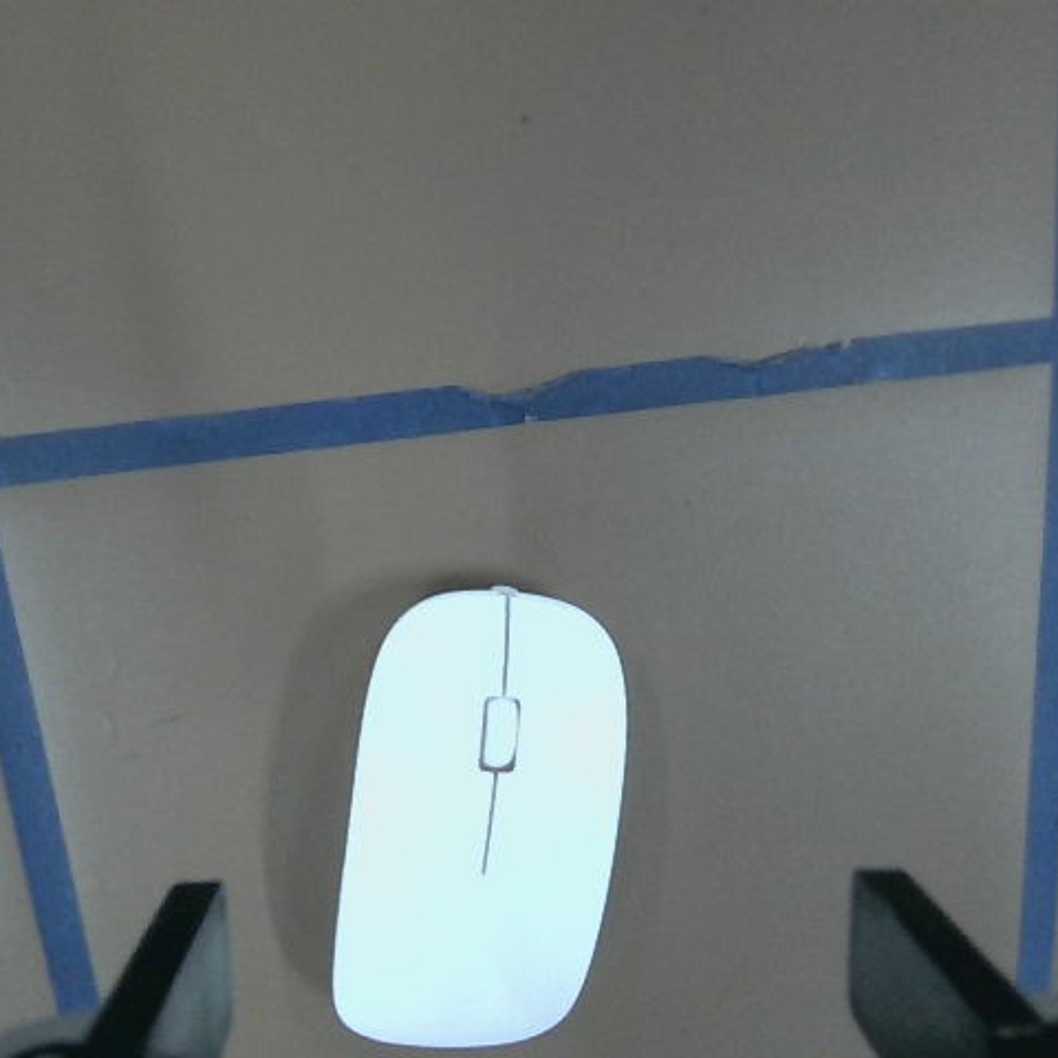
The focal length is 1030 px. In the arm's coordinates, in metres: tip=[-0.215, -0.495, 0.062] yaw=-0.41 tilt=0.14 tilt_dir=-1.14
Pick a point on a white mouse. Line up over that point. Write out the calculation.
White mouse: at (488, 772)
Where the gripper would land: (486, 755)
Gap right in the picture ≈ 0.001 m
Gap up in the picture ≈ -0.004 m
Picture right, in the arm's axes = (cos(yaw), sin(yaw)) = (cos(-0.41), sin(-0.41)) = (0.917, -0.399)
Picture up, in the arm's axes = (-sin(yaw), cos(yaw)) = (0.399, 0.917)
Move = gap right × picture right + gap up × picture up = 0.001 × (0.917, -0.399) + (-0.004) × (0.399, 0.917) = (-0.001, -0.004) m
New position = tip + move = (-0.215, -0.495) + (-0.001, -0.004) = (-0.216, -0.499) m
Length of the move = √((-0.001)² + (-0.004)²) = 0.004 m
Lined up already (within 0.02 m)? 0.004 < 0.02, so yes
